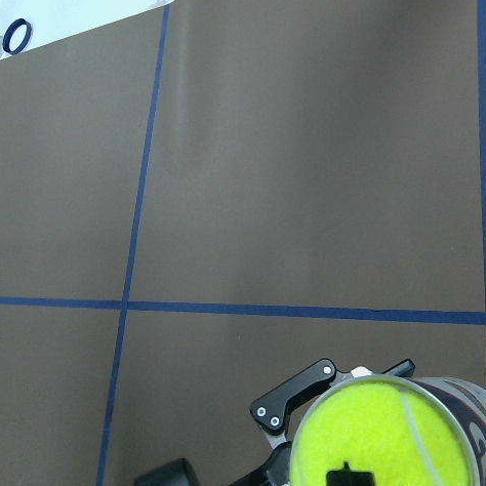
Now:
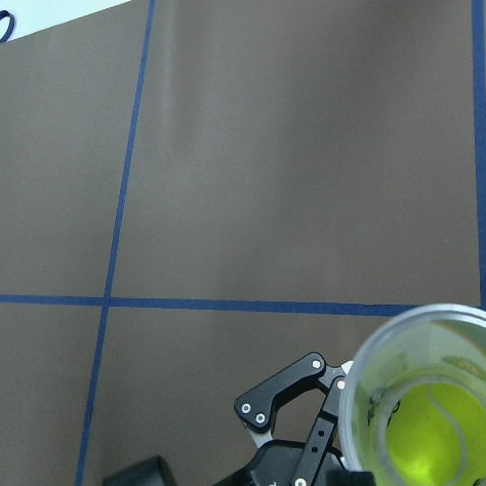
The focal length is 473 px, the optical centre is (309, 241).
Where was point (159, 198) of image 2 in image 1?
[174, 205]
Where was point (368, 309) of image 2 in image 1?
[377, 314]
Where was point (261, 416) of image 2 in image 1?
[276, 419]
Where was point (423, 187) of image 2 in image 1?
[430, 195]
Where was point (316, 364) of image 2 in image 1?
[327, 370]
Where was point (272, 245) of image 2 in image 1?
[283, 251]
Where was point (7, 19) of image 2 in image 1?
[24, 28]
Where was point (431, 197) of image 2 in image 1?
[437, 205]
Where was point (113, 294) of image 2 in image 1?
[131, 298]
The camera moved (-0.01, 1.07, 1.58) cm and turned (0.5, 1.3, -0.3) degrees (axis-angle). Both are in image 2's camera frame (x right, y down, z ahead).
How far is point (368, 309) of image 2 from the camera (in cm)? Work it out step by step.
Same point in image 1: (377, 314)
Lens distortion: small
With the camera's turn undone = (377, 314) rotated by (-0.5, -1.3, 0.3) degrees = (366, 318)
Shift in y = 318 - 309 = 9 px, too small to triangulate
Depth ≈ 40.2 cm
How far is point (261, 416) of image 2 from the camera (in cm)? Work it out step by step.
Same point in image 1: (276, 419)
Lens distortion: small
With the camera's turn undone = (276, 419) rotated by (-0.5, -1.3, 0.3) degrees = (264, 424)
Shift in y = 424 - 416 = 8 px, too small to triangulate
Depth ≈ 25.3 cm
